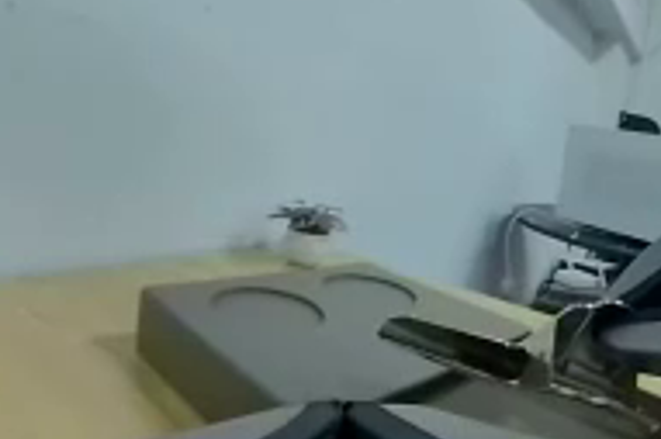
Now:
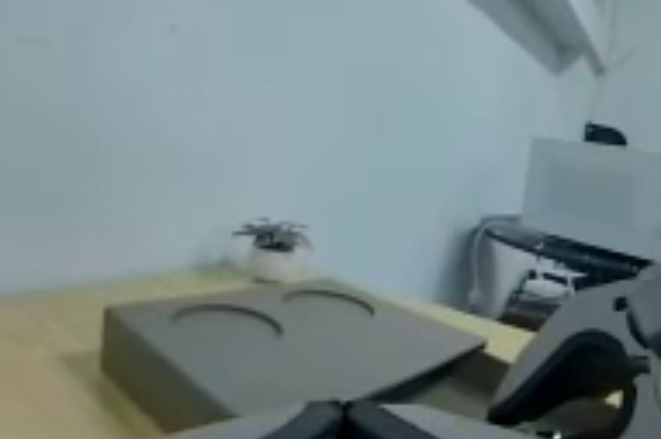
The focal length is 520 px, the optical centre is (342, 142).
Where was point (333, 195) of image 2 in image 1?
[368, 179]
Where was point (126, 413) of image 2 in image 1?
[162, 396]
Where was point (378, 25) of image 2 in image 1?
[415, 8]
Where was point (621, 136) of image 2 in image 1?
[654, 125]
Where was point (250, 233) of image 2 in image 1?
[286, 216]
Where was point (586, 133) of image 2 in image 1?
[620, 121]
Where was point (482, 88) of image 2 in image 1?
[518, 74]
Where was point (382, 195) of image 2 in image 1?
[416, 180]
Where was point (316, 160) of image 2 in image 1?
[352, 144]
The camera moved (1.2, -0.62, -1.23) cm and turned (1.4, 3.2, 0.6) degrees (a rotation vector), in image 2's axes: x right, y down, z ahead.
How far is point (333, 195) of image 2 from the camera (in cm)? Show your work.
Match in image 1: (368, 179)
Lens distortion: small
Corrected for the turn = (368, 179) rotated by (-1.4, -3.2, -0.6) degrees = (339, 192)
Shift in x = 339 − 333 = 6 px, too small to triangulate
Depth ≈ 92.3 cm
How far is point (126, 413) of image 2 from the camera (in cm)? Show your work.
Match in image 1: (162, 396)
Lens distortion: too large to triangulate
Depth ≈ 30.3 cm
